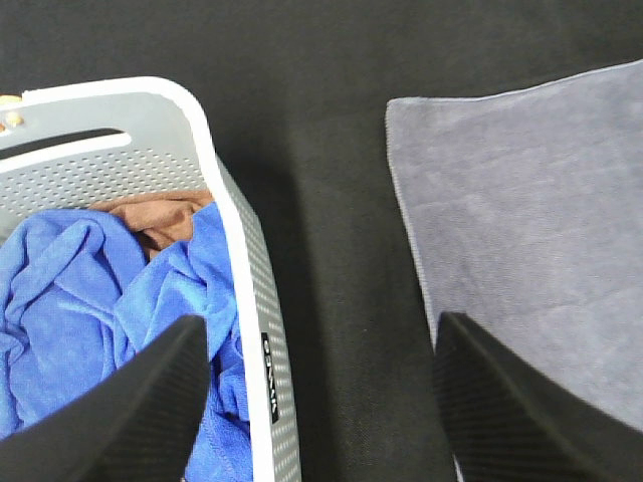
[INFO] true distance the spot at (x=590, y=376) to the bright blue cloth near (x=91, y=302): 40 cm
[INFO] shallower of the bright blue cloth near (x=91, y=302) and the grey basket near (x=252, y=291): the grey basket
[INFO] camera-to-spot at (x=284, y=380) distance: 37 cm
[INFO] the spot at (x=408, y=58) camera depth: 51 cm
[INFO] the spot at (x=253, y=121) range from camera: 51 cm
[INFO] the brown cloth near (x=166, y=215) depth: 44 cm
[INFO] distance from camera to the spot at (x=632, y=247): 43 cm
